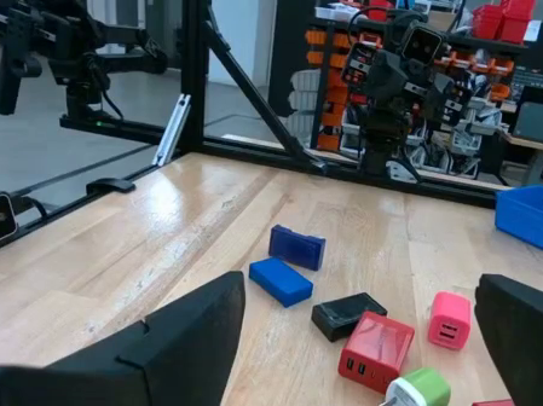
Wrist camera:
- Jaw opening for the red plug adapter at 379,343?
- Roughly 42 mm.
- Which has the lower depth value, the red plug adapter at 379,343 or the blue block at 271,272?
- The red plug adapter.
